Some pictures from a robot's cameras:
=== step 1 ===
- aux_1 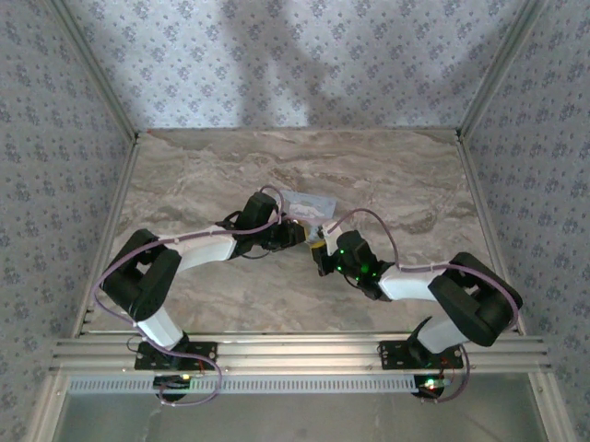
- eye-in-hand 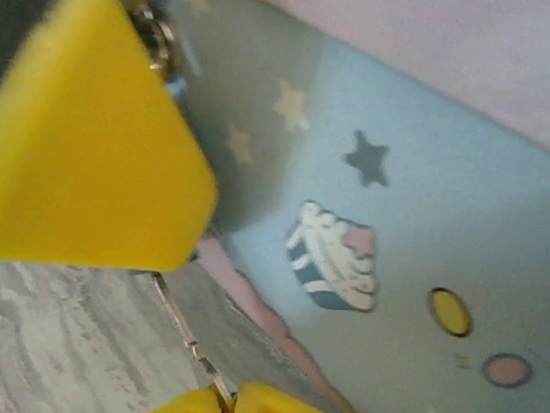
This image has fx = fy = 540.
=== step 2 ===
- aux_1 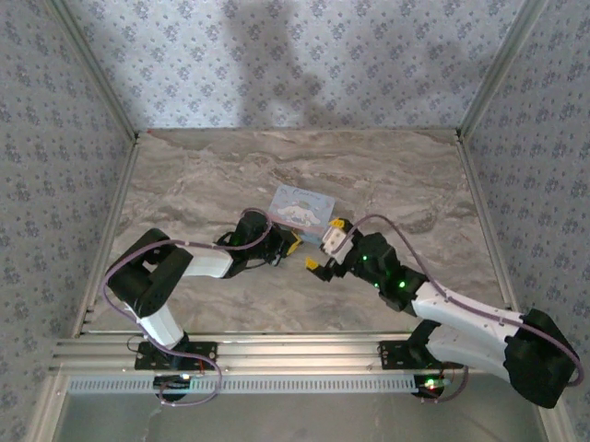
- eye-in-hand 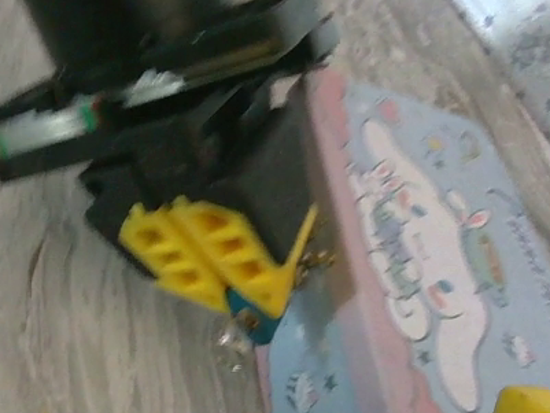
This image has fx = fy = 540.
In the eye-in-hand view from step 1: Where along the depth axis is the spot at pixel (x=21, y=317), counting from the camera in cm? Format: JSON {"estimate_cm": 16.6}
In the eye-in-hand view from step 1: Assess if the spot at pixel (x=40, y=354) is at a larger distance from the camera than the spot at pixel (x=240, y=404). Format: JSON {"estimate": true}
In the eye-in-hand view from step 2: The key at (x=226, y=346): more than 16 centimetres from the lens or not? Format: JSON {"estimate": true}
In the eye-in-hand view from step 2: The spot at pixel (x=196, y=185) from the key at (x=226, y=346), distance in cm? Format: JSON {"estimate_cm": 11.0}
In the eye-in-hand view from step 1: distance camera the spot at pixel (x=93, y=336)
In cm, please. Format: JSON {"estimate_cm": 15.9}
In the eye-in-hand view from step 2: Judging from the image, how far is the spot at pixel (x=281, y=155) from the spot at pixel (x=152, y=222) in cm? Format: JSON {"estimate_cm": 4.4}
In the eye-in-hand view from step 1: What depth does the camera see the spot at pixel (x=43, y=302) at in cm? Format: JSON {"estimate_cm": 16.8}
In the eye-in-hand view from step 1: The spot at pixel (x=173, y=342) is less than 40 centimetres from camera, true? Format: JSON {"estimate": true}
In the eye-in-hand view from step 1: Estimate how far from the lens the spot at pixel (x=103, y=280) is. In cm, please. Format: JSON {"estimate_cm": 16.9}
